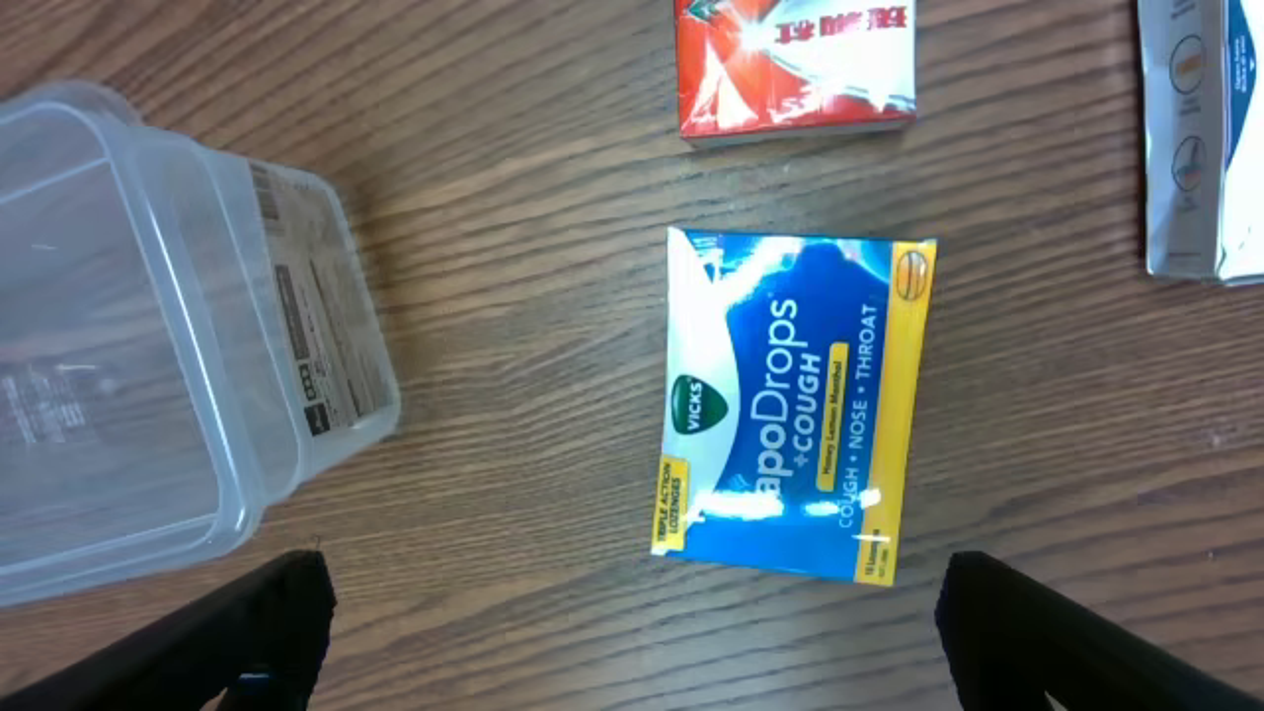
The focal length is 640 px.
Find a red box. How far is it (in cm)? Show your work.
Location: (796, 68)
Opposite edges: (678, 71), (913, 71)
Span in pixels = 913 − 678 = 235 px
True span ≈ 6.9 cm
Depth = focal length × true span ÷ span in pixels = 640 × 6.9 ÷ 235 = 18.8 cm
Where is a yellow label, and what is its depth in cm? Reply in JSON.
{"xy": [674, 467], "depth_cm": 21.4}
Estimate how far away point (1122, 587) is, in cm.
21.9
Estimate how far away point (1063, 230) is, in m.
0.21
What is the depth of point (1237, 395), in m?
0.20
